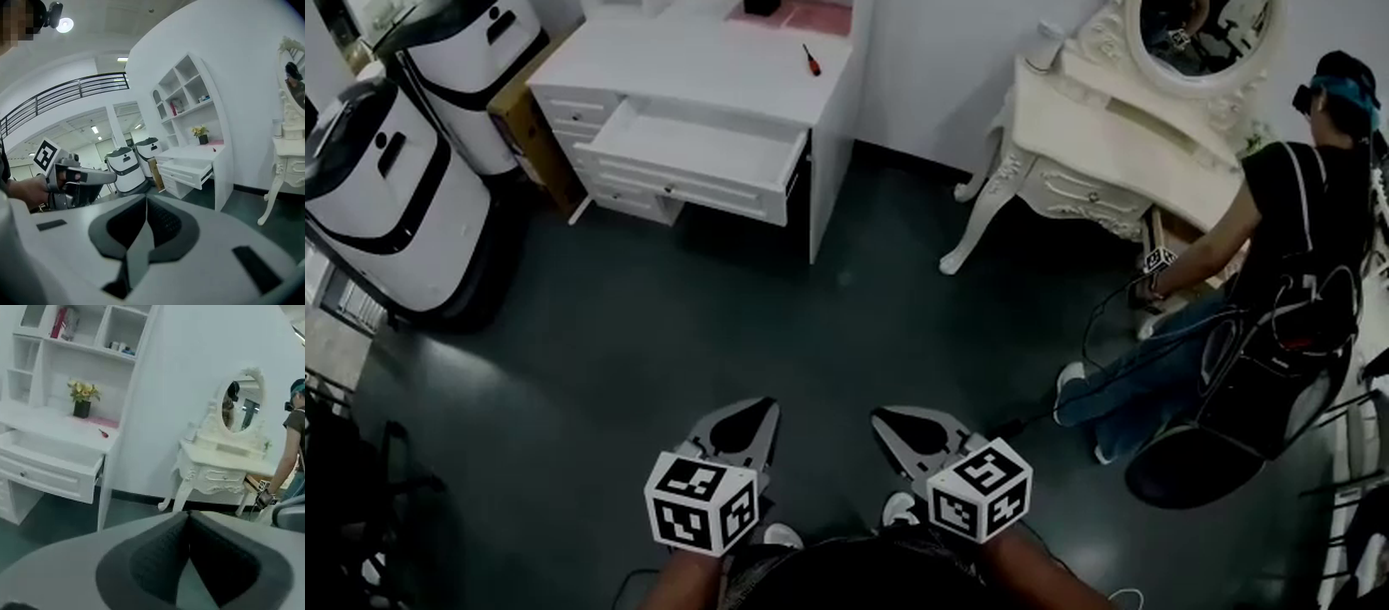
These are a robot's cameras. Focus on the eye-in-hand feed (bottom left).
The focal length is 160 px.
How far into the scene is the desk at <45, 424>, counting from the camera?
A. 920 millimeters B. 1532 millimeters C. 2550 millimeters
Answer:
A. 920 millimeters
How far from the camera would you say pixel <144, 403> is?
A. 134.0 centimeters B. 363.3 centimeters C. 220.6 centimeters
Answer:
A. 134.0 centimeters
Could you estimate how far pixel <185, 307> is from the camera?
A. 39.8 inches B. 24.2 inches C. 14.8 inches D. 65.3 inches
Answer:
A. 39.8 inches
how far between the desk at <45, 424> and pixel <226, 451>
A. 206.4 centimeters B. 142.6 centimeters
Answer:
B. 142.6 centimeters
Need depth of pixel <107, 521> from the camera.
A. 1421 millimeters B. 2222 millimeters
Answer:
A. 1421 millimeters
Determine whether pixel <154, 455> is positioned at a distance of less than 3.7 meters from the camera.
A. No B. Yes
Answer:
B. Yes
